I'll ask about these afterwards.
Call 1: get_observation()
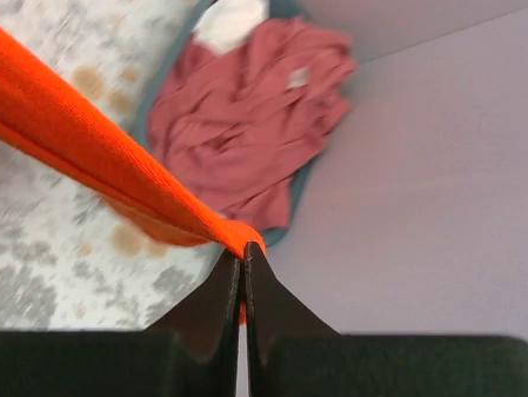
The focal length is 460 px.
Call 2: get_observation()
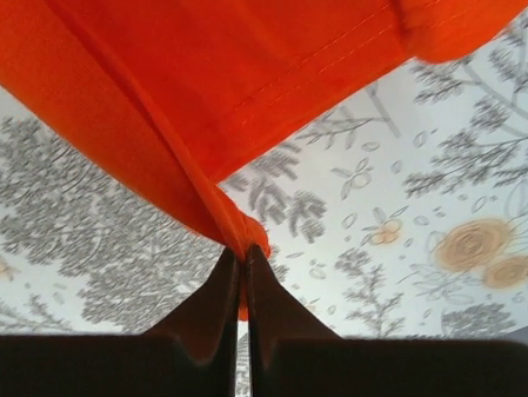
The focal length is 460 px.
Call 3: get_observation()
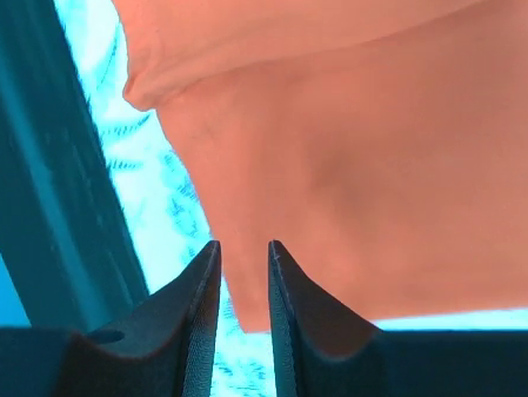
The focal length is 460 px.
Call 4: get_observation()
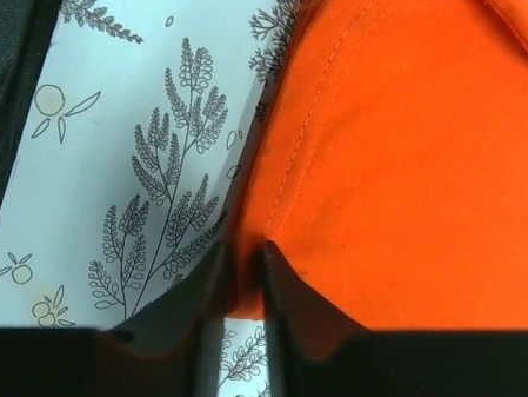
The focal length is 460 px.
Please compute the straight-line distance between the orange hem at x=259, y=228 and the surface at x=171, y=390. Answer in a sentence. The segment joining the orange hem at x=259, y=228 and the surface at x=171, y=390 has a length of 10.0 centimetres.
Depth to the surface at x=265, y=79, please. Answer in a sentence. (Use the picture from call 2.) From the look of it, the surface at x=265, y=79 is 15.8 centimetres from the camera.
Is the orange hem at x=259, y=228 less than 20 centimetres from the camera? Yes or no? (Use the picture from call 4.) Yes
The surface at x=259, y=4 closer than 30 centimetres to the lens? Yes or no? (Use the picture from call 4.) Yes
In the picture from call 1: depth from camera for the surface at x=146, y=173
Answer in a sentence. The estimated depth of the surface at x=146, y=173 from the camera is 14.2 centimetres.
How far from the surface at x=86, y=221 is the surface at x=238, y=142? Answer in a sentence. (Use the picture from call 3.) The distance of the surface at x=238, y=142 from the surface at x=86, y=221 is about 11.7 centimetres.
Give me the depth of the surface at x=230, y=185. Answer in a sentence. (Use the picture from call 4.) The camera is separated from the surface at x=230, y=185 by 14.9 centimetres.
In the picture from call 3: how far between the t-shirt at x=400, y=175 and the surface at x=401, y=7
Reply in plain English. Straight-line distance, the t-shirt at x=400, y=175 to the surface at x=401, y=7: 6.2 centimetres.
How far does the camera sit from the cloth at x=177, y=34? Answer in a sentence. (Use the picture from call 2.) Along the camera's viewing axis, the cloth at x=177, y=34 is 14.2 centimetres out.
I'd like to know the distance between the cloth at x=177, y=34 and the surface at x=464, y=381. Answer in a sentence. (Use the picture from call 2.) The vector from the cloth at x=177, y=34 to the surface at x=464, y=381 has a length of 13.4 centimetres.
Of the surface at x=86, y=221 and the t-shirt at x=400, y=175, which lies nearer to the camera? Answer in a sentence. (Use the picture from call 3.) Looking at the surface at x=86, y=221 and the t-shirt at x=400, y=175, the camera sits closer to the t-shirt at x=400, y=175.
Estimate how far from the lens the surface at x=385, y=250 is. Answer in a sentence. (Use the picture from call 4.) The distance from the camera to the surface at x=385, y=250 is 16.8 centimetres.
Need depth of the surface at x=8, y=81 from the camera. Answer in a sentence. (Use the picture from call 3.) The surface at x=8, y=81 lies at roughly 25.2 centimetres from the camera.
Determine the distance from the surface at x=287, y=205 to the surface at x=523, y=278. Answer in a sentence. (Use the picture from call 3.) The Euclidean distance from the surface at x=287, y=205 to the surface at x=523, y=278 measures 9.8 centimetres.
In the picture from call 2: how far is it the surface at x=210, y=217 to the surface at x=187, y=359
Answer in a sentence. In the real scene, the surface at x=210, y=217 and the surface at x=187, y=359 are separated by 9.5 centimetres, point to point.
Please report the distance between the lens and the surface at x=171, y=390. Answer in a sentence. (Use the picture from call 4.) The surface at x=171, y=390 appears at a camera distance of 4.9 centimetres.
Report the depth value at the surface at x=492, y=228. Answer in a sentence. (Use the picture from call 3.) From the look of it, the surface at x=492, y=228 is 17.8 centimetres from the camera.
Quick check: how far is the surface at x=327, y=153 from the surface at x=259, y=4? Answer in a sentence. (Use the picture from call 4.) The 3D distance between the surface at x=327, y=153 and the surface at x=259, y=4 comes to 5.1 centimetres.
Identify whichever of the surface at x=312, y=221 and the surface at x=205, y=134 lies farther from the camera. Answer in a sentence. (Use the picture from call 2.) Between the surface at x=312, y=221 and the surface at x=205, y=134, the more distant from the lens is the surface at x=312, y=221.
